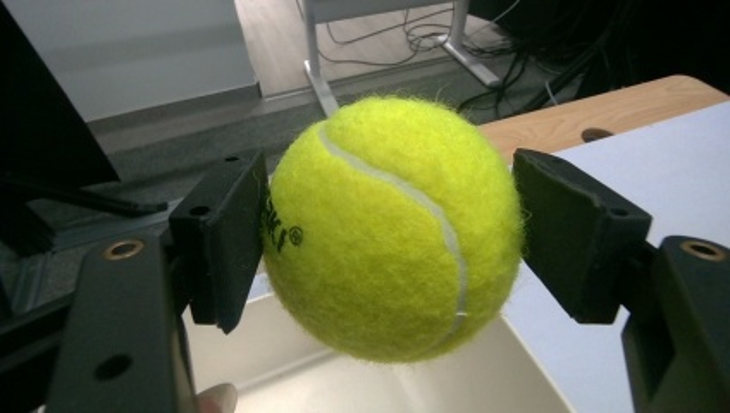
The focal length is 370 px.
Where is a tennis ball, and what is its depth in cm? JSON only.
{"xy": [391, 228], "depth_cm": 8.1}
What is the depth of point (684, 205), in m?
0.40
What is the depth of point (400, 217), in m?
0.08
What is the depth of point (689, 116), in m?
0.50
